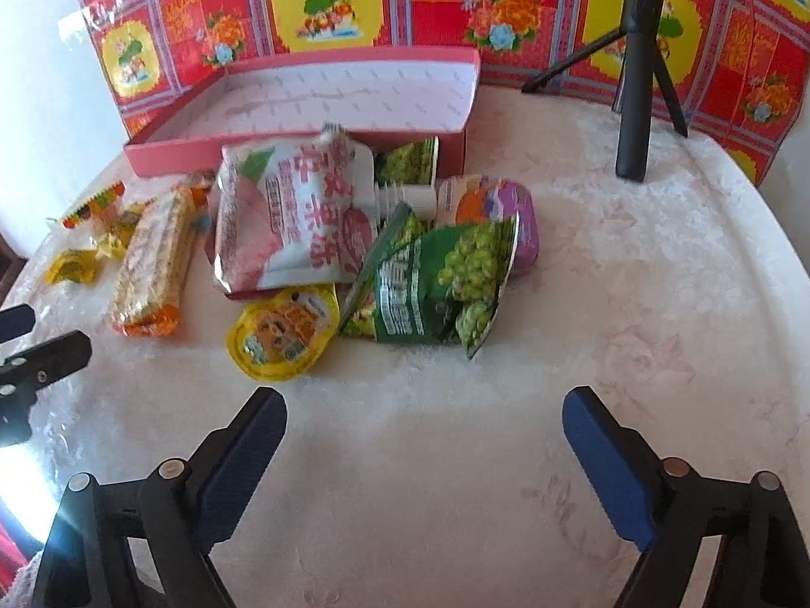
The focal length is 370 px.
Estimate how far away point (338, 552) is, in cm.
9.6
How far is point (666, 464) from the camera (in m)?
0.07
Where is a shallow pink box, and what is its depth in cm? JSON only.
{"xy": [393, 97], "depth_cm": 28.5}
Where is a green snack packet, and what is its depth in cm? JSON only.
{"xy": [410, 163], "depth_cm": 18.2}
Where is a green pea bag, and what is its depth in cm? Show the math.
Pixel: (423, 286)
Edges: (417, 343), (438, 228)
Size in pixels = √((438 - 417)² + (343 - 228)²) = 117 px
Actual size ≈ 4.4 cm
Distance = focal length × actual size / size in pixels = 370 × 4.4 / 117 = 13.9 cm
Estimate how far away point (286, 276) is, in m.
0.14
